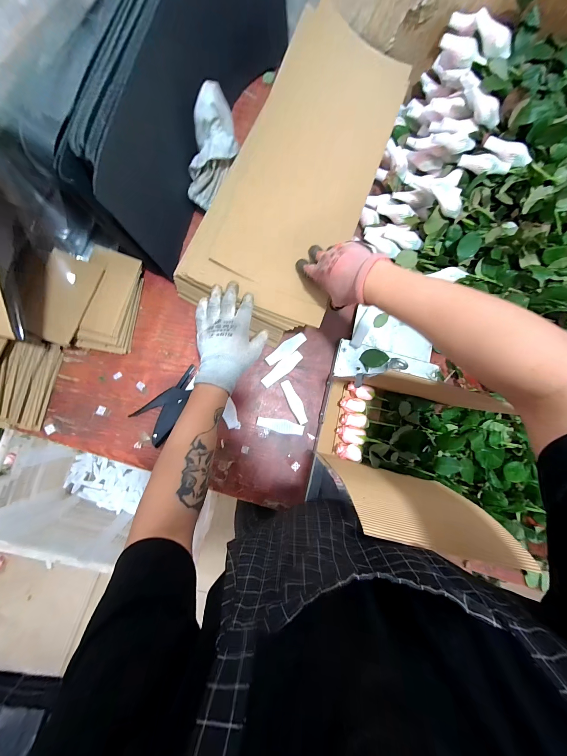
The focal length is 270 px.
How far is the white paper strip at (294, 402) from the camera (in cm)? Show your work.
Opposite edges: (284, 380), (304, 425)
True span ≈ 9.4 cm
Span in the image = √((304 − 284)² + (425 − 380)²) = 49 px
Distance from the camera = focal length × true span ÷ span in the image = 270 × 9.4 ÷ 49 = 51.8 cm
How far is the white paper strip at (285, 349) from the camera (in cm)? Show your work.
Opposite edges: (266, 362), (305, 336)
True span ≈ 9.1 cm
Span in the image = √((305 − 266)² + (362 − 336)²) = 47 px
Distance from the camera = focal length × true span ÷ span in the image = 270 × 9.1 ÷ 47 = 52.3 cm
